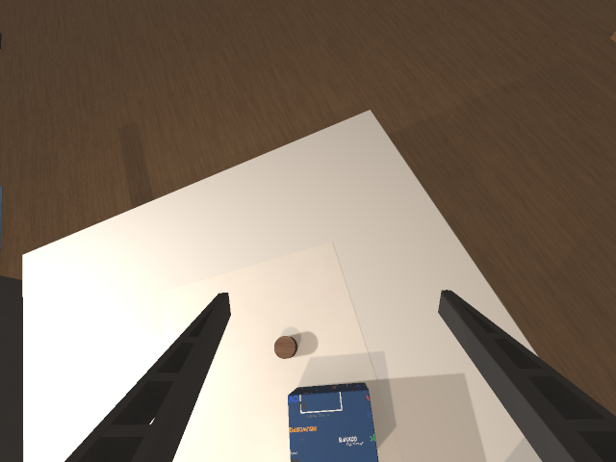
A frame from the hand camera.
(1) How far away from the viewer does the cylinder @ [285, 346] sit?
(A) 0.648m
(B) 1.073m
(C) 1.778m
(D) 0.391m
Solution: D
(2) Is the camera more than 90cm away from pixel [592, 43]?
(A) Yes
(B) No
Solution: A
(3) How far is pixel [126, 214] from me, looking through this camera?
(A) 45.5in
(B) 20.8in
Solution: B
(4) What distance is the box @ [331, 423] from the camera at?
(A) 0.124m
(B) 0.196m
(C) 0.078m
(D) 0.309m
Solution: D
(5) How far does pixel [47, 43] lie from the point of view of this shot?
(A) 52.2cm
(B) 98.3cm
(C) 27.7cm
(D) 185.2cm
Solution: D
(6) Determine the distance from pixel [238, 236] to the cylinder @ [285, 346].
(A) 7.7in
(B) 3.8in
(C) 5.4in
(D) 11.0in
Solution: A
